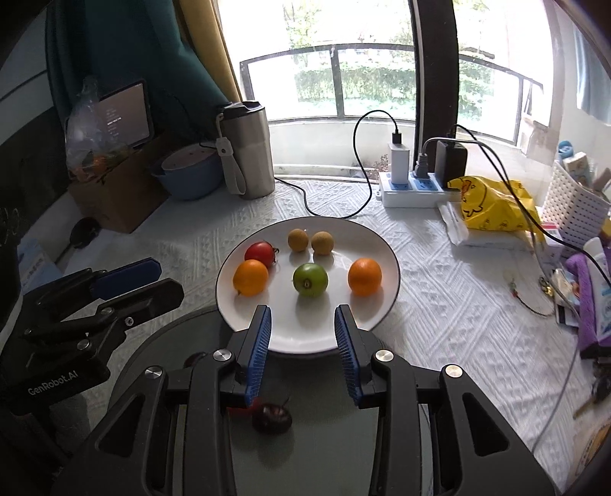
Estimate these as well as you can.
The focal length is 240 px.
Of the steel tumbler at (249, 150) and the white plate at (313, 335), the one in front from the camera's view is the white plate.
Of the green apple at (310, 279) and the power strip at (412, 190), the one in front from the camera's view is the green apple.
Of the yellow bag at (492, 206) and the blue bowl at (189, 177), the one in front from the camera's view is the yellow bag.
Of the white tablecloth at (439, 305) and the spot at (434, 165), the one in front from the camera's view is the white tablecloth at (439, 305).
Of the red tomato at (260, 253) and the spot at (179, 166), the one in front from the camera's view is the red tomato at (260, 253).
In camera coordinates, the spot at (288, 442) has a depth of 132 mm.
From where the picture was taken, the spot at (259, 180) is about 377 mm away.
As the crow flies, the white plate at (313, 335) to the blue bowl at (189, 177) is 344 mm.
